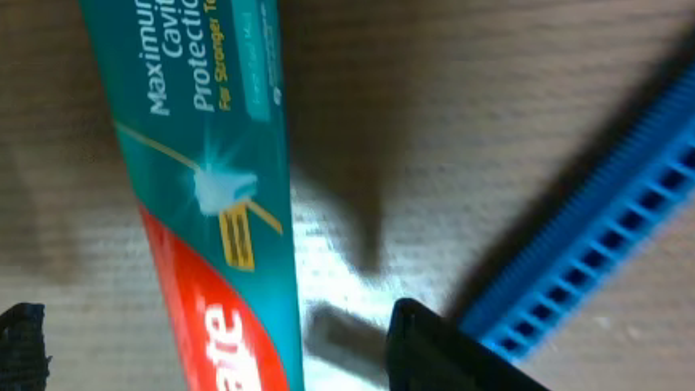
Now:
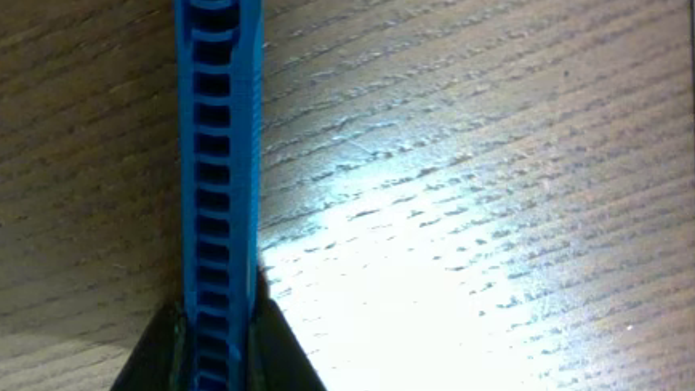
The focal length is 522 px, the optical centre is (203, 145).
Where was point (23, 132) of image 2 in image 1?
[371, 7]
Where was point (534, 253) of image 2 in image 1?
out of view
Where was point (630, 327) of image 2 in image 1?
out of view
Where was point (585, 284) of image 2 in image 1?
out of view
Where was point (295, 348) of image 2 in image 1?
on the gripper
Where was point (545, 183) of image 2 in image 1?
out of view
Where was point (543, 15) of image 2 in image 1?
out of view
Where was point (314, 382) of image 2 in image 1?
on the gripper
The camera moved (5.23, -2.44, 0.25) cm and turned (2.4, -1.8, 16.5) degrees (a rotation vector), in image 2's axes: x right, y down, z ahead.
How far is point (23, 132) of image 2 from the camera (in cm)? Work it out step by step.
In image 1: (371, 7)
Lens distortion: small
With the camera's turn undone = (371, 7) rotated by (-2.4, 1.8, -16.5) degrees = (344, -15)
Disparity in x = 344 − 23 = 321 px
Pixels from centre = 344 − 203 = 141 px
Depth = (focal length × move right − pixels from centre × move ahead) ÷ disparity = (522 × 5.23 − 141 × 0.25) ÷ 321 = (2730.06 − 35.25) ÷ 321 = 2694.81 ÷ 321 = 8.4 cm
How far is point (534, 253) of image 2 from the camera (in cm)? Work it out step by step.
In image 1: out of view, so can't triangulate
Depth by eye ≈ 9.4 cm
